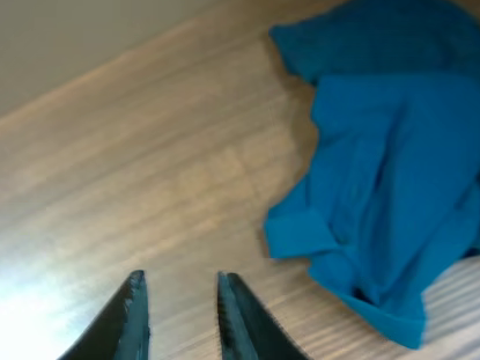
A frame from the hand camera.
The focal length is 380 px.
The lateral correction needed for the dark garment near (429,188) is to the right.
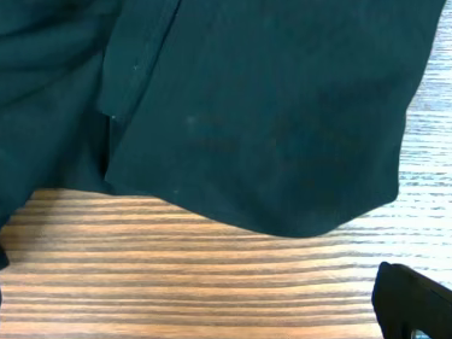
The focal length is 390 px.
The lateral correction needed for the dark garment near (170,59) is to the left.
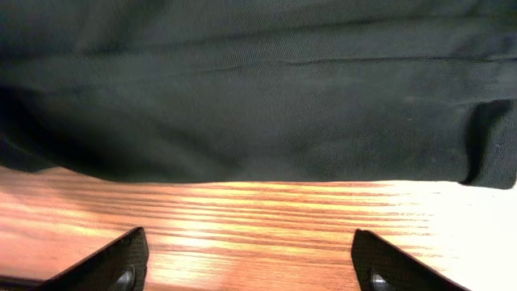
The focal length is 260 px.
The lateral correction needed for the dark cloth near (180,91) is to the left.
